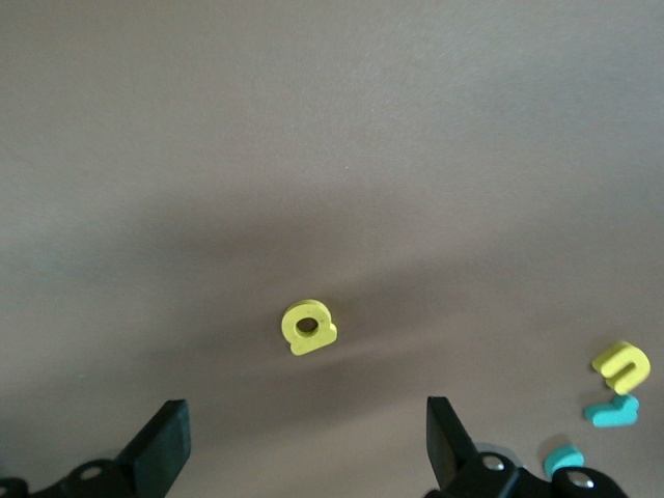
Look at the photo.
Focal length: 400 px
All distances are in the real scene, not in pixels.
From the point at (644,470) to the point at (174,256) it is 0.30 metres.
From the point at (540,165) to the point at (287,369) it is 0.16 metres.
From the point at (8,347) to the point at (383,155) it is 0.21 metres.
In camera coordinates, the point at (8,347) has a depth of 0.20 metres.
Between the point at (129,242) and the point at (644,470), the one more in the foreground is the point at (129,242).
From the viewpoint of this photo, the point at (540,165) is 0.20 metres away.
